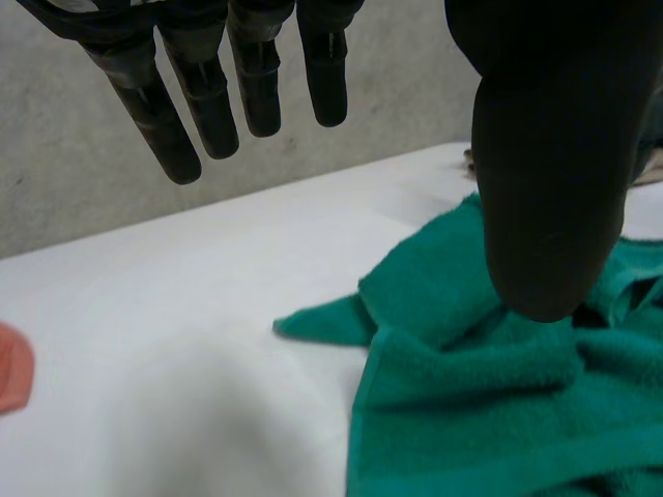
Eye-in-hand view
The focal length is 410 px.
How far back from the lens is the point at column 249, row 231? A rough figure will do. Spell it out. Five hundred sixty-six millimetres
depth of the point at column 26, row 107
A rough figure will do. Spell it out. Five hundred thirty-three millimetres
What depth does the camera see the point at column 335, row 333 at? A rough figure will do. Spell it out. Three hundred twenty-six millimetres
From the viewpoint of this shot, is the point at column 377, row 447 under 420 millimetres away? Yes
Between the point at column 256, row 320 and the point at column 309, row 231, what's closest to the camera? The point at column 256, row 320
please estimate depth for the point at column 86, row 422
A rough figure will do. Spell it out. Two hundred seventy-five millimetres
